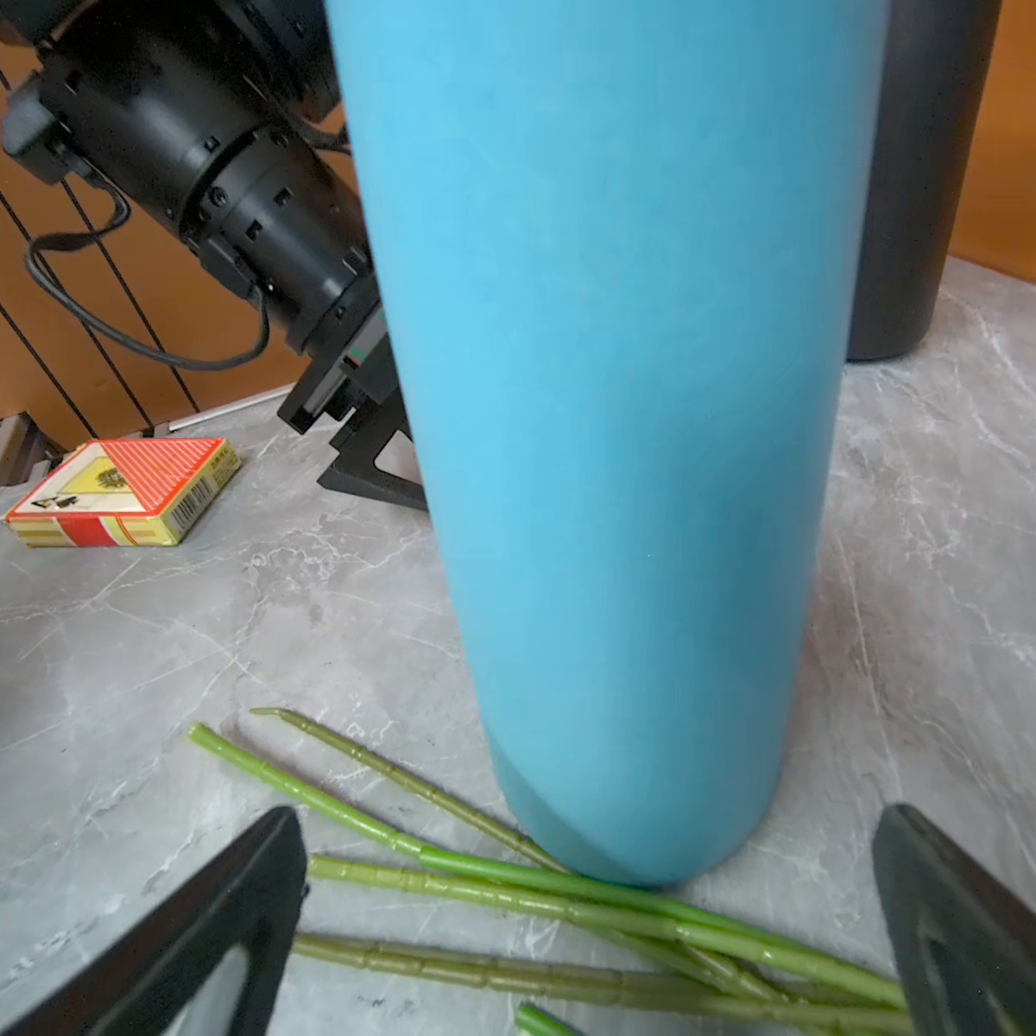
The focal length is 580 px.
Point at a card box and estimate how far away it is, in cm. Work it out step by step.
Pixel: (126, 494)
Endpoints: (27, 494), (220, 491)
Size in the image = √((220 − 27)² + (494 − 491)²) = 193 px
Physical size ≈ 10.2 cm
Distance = focal length × physical size ÷ size in the image = 580 × 10.2 ÷ 193 = 30.7 cm
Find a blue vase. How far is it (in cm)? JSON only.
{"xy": [613, 448], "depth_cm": 8.7}
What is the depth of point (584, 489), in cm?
9.1
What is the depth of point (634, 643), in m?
0.110
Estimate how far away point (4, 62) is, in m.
0.332
